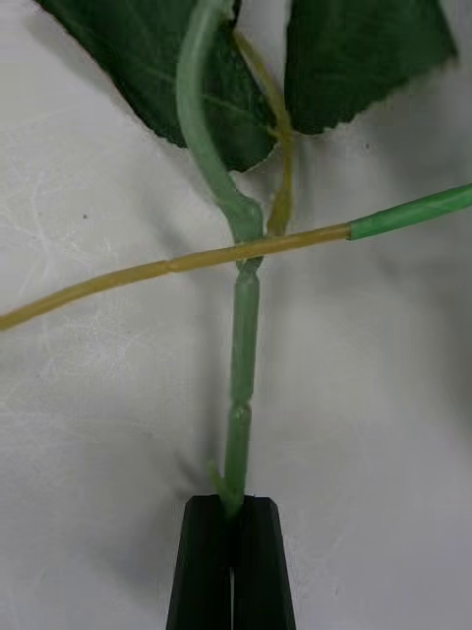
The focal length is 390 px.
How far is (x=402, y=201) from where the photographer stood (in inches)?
4.09

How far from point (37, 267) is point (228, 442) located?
0.067 metres

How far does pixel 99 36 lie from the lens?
0.081 m

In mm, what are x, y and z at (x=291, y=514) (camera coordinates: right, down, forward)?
(18, 61, 117)

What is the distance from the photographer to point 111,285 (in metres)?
0.097

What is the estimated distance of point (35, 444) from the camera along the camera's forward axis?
0.334ft

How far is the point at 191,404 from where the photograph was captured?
106 millimetres

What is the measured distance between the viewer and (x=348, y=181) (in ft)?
0.331

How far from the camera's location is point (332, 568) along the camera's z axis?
0.123 m

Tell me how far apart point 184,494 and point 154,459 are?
0.014 meters

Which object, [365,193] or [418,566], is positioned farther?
[418,566]

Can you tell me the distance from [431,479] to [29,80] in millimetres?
156

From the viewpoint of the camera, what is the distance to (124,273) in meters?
0.097

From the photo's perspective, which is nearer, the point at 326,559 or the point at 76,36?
the point at 76,36

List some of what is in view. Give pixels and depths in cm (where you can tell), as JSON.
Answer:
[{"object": "pale green stem", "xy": [242, 373]}, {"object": "yellowish stem", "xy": [196, 262], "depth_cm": 9.7}]

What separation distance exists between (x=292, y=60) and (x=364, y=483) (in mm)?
114

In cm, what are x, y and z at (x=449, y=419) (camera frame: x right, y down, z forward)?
(6.7, 3.2, 11.9)
